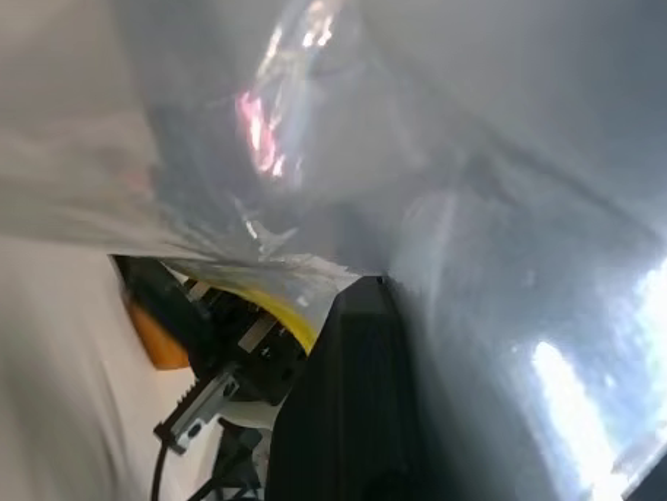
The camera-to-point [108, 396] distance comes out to 33 cm.
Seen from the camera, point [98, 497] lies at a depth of 29 cm.
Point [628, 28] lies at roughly 8 cm from the camera.
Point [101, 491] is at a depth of 29 cm.
